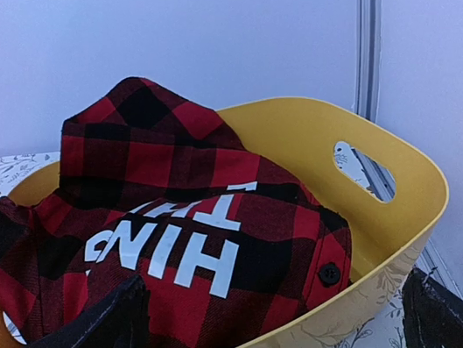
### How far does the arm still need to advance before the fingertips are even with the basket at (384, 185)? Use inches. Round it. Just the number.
9

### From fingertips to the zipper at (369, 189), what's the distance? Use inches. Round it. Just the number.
Zipper not visible

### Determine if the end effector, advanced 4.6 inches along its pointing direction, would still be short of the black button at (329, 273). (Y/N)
N

